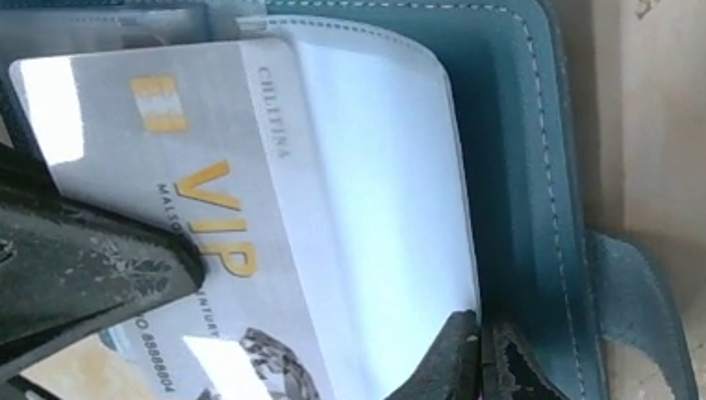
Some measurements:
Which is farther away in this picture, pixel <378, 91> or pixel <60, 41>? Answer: pixel <60, 41>
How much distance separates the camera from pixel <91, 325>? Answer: ~18 cm
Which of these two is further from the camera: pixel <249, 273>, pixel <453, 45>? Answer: pixel <249, 273>
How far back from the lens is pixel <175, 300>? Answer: ~18 cm
